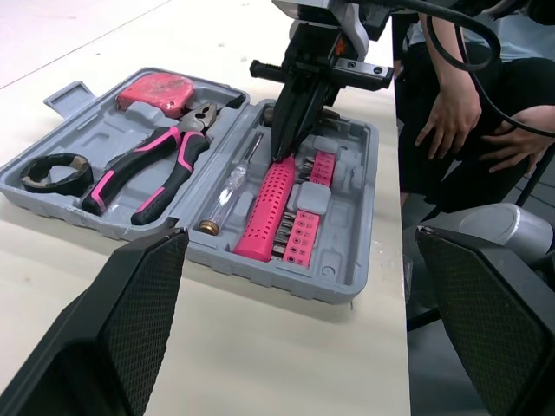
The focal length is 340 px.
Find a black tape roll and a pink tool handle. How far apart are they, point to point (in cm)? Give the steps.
Black tape roll: pixel (74, 185), depth ≈ 23.4 cm
Pink tool handle: pixel (255, 244), depth ≈ 21.0 cm
Difference across the image ≈ 13.0 cm
Depth difference = 23.4 − 21.0 = 2.4 cm
Straight-line distance = √(difference across the image² + depth difference²) = √(13.0² + 2.4²) = 13.2 cm
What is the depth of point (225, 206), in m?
0.240
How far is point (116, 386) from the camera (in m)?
0.062
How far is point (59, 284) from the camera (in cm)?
20.0
